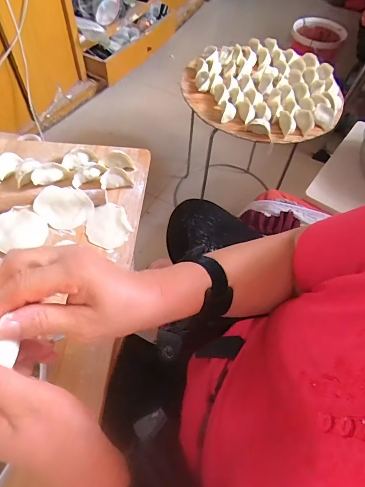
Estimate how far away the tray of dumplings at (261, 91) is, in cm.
85.7
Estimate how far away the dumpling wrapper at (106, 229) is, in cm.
53.8
